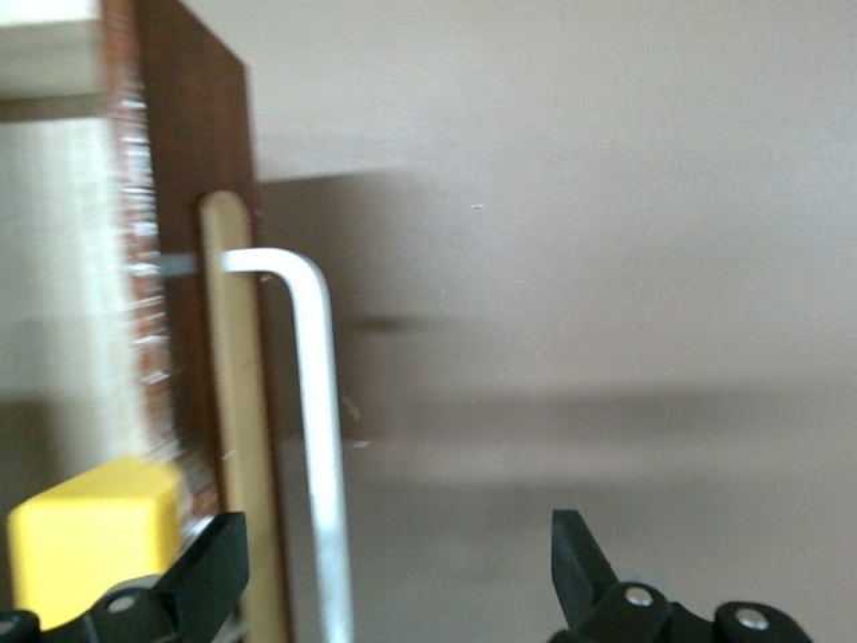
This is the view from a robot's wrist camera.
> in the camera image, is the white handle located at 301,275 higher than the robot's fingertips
yes
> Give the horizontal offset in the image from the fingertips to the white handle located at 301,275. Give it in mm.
left: 34
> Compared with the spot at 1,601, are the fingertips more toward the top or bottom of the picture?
top
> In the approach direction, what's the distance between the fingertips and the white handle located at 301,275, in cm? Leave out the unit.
1.7
